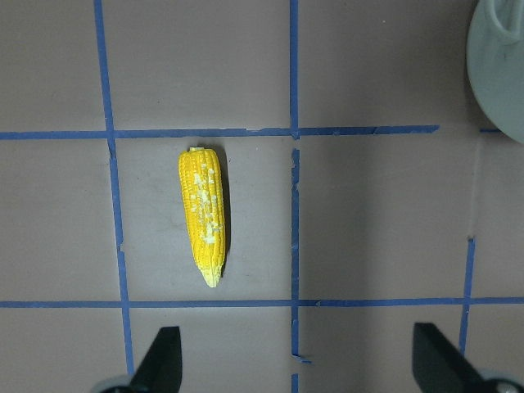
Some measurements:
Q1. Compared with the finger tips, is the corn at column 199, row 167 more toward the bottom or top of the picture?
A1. Top.

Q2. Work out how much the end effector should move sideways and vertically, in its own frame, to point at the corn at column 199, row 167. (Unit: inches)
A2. 3.6 inches left and 2.4 inches up.

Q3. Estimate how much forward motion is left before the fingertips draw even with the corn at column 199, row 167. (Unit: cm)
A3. 30.0 centimeters.

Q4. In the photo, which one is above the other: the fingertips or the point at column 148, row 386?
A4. The fingertips.

